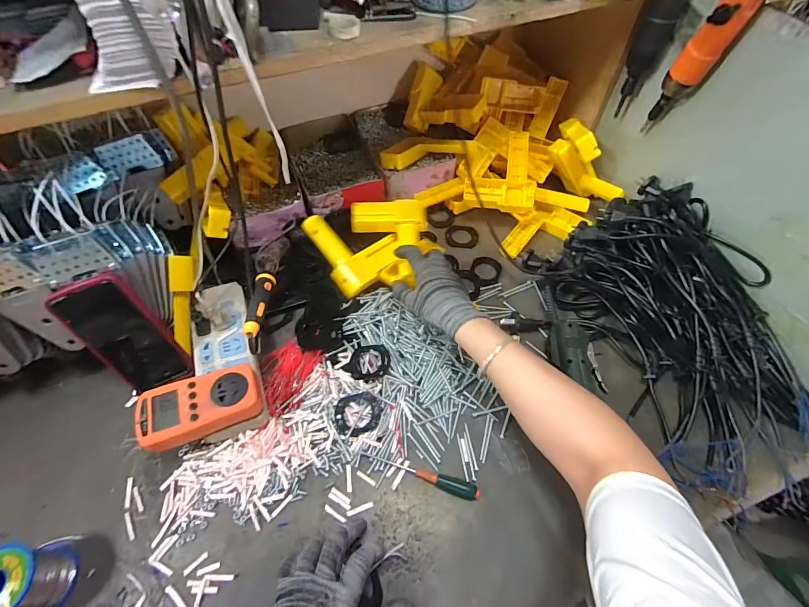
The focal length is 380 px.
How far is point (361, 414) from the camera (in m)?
0.479
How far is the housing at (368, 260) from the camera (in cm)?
58.2
